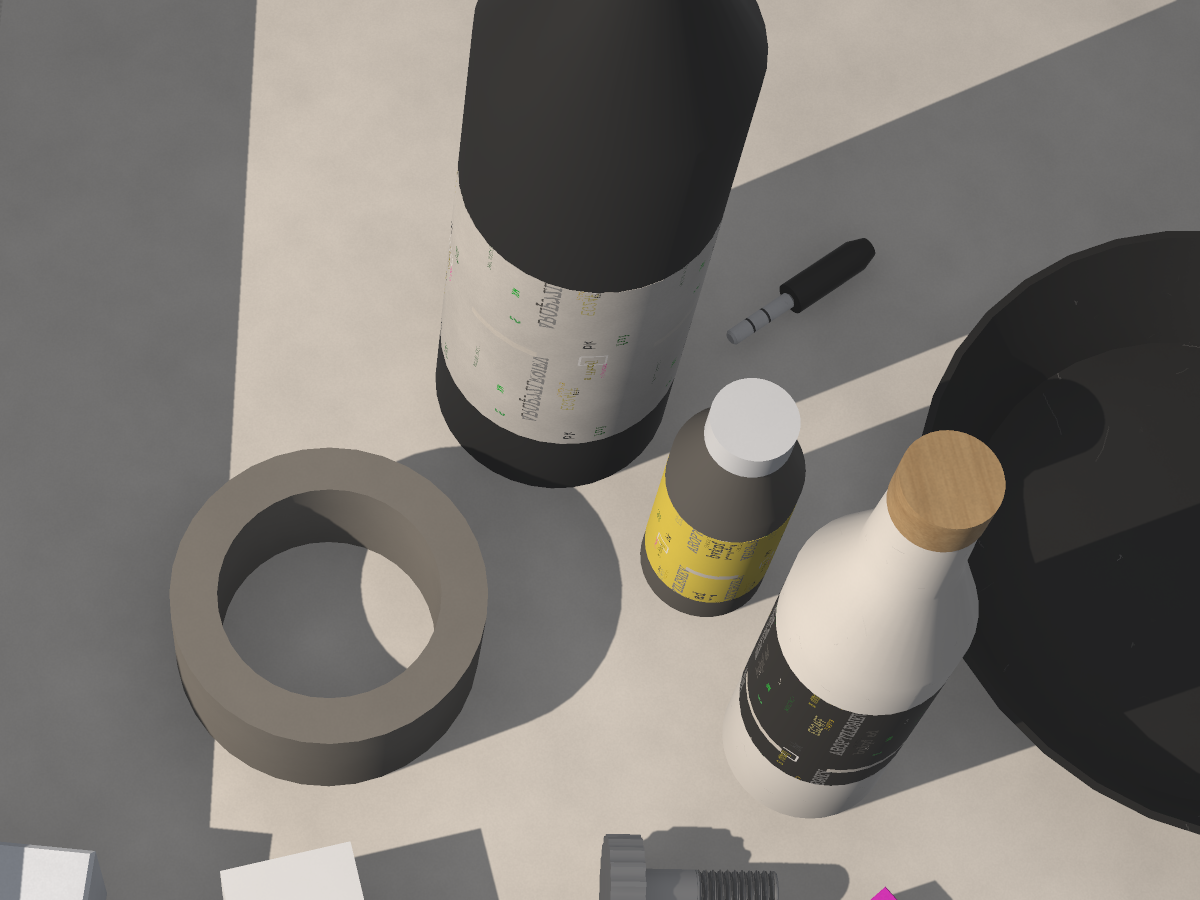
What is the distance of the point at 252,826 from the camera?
2.910 feet

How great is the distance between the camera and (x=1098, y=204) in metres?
1.028

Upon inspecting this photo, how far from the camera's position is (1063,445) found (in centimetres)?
97.7

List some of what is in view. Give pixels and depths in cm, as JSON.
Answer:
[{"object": "plug", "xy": [809, 286], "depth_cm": 98.4}, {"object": "bottle", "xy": [864, 634], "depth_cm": 76.9}]

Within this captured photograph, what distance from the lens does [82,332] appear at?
37.70 inches

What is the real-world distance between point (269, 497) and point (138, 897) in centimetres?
14.3

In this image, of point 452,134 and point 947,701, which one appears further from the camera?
point 452,134

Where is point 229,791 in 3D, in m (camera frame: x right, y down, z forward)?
(-0.128, 0.118, 0.891)

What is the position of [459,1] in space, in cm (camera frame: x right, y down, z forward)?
(-5.7, -18.1, 103.5)

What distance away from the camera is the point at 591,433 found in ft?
2.986

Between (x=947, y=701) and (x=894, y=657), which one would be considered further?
(x=947, y=701)

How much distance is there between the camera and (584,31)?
718 mm

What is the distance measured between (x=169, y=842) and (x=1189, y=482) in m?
0.402

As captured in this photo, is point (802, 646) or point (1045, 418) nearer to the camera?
point (802, 646)

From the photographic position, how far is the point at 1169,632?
0.949m

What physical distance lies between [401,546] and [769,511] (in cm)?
13.9

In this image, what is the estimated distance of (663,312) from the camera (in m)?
0.841

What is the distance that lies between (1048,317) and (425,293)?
0.236 meters
